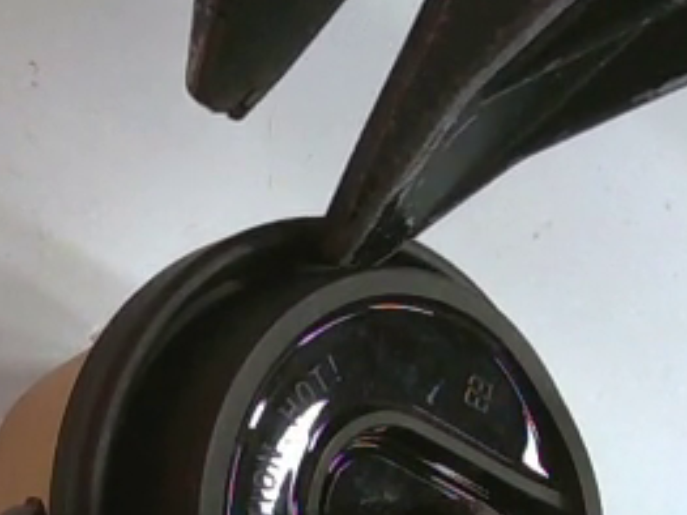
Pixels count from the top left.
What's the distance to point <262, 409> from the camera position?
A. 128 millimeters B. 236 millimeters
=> A. 128 millimeters
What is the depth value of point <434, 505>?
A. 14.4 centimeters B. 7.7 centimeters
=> A. 14.4 centimeters
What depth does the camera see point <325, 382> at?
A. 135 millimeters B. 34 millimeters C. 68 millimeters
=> A. 135 millimeters
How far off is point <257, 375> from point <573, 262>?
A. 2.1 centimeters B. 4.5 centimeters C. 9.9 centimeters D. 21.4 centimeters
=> D. 21.4 centimeters
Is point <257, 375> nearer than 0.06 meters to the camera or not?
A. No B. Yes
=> A. No
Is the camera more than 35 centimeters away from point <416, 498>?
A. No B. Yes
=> A. No
